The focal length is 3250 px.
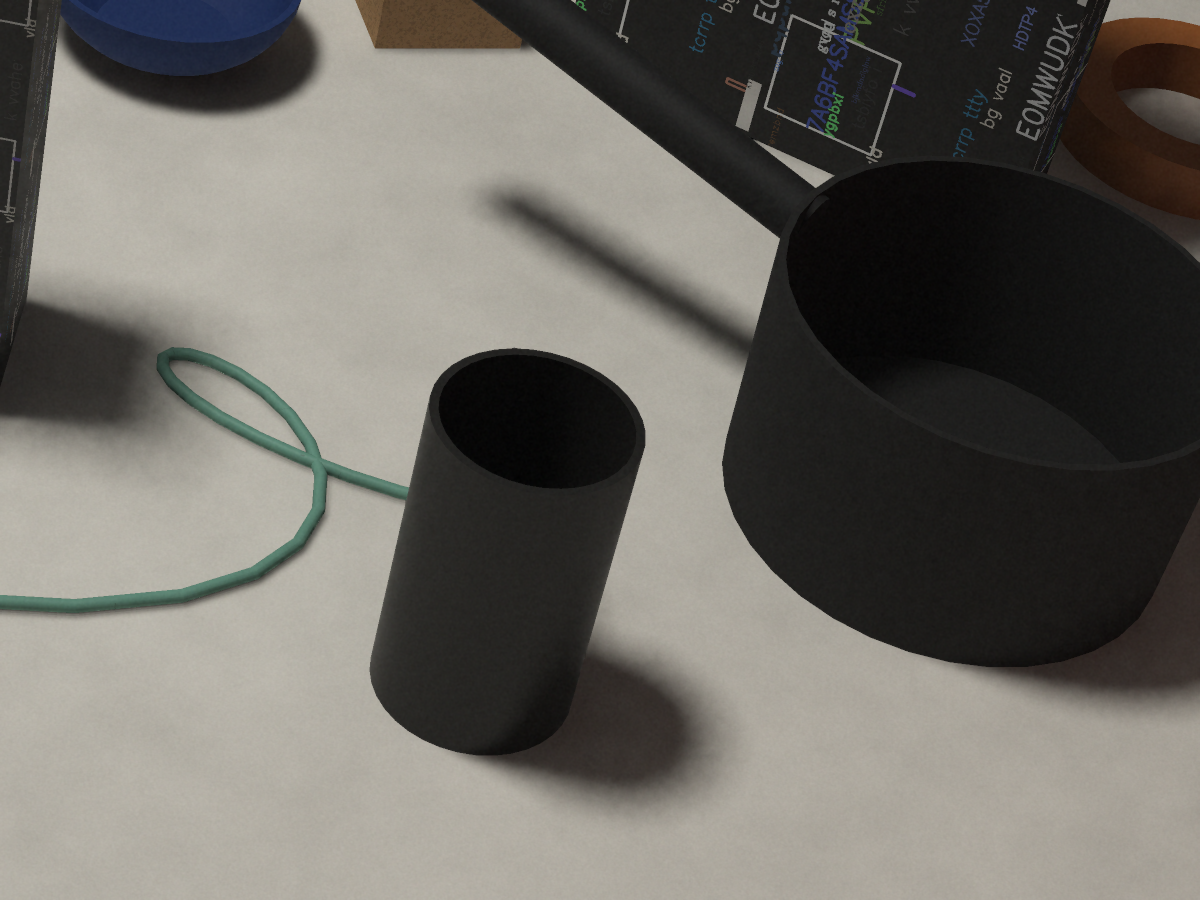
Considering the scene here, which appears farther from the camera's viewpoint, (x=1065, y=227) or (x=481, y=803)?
(x=1065, y=227)

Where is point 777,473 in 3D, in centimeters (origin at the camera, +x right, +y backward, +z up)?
(6.1, -112.2, -0.8)

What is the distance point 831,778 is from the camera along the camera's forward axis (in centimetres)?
106.9

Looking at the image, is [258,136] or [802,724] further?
[258,136]

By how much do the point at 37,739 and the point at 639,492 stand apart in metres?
0.251

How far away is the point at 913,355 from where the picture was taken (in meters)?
1.242

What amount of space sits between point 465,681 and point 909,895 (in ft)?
0.518

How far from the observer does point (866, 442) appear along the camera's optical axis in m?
1.080

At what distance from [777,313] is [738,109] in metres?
0.241

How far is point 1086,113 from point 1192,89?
8.9 centimetres

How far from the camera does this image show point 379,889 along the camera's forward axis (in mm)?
993

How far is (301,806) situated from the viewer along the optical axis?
1.011m

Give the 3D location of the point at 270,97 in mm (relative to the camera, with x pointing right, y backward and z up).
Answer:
(-131, -1290, 140)

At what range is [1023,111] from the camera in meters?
1.274

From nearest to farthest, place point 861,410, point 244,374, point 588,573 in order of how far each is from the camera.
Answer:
1. point 588,573
2. point 861,410
3. point 244,374

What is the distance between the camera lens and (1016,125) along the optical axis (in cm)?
127.9

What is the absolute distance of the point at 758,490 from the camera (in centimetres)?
113.6
